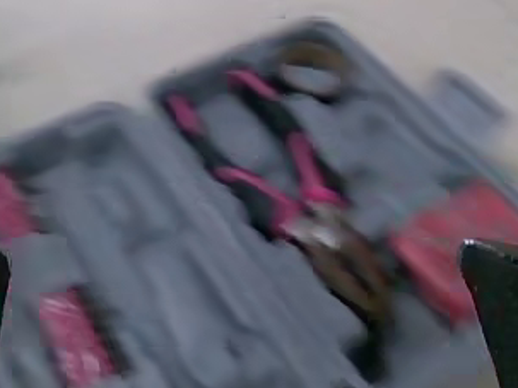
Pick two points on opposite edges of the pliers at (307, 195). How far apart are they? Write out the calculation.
True size ≈ 4.6 cm
Edges: (260, 231), (337, 174)
Apparent size = √((337 − 260)² + (231 − 174)²) = 96 px
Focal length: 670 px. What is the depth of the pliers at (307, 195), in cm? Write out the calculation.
Distance = focal length × true size / apparent size = 670 × 4.6 / 96 = 32.1 cm
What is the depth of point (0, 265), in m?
0.10
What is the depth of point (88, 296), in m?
0.28
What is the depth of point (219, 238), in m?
0.30
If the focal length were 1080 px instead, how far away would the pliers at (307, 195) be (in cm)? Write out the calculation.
Distance = focal length × true size / apparent size = 1080 × 4.6 / 96 = 51.8 cm
